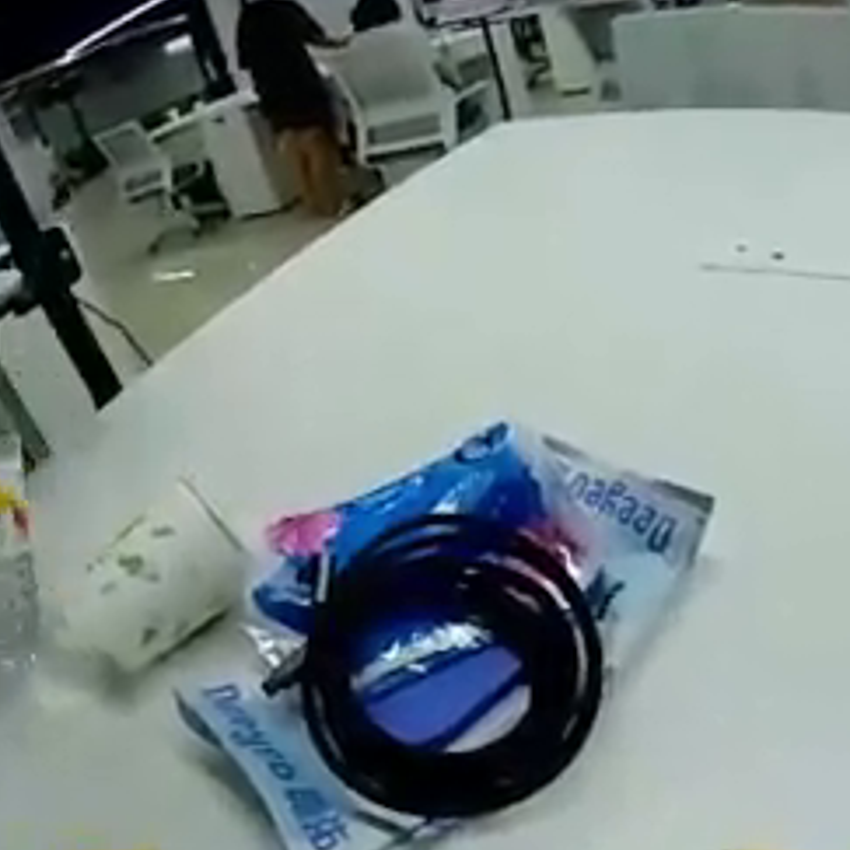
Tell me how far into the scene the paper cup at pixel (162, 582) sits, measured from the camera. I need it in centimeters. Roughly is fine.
32
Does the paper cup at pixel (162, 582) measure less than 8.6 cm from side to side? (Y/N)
Y
